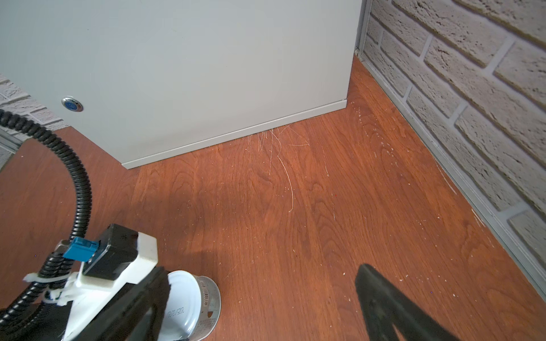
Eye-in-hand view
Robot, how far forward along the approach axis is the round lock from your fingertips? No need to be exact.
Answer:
27cm.
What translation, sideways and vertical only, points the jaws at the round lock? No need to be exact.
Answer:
Left 32cm, up 3cm.
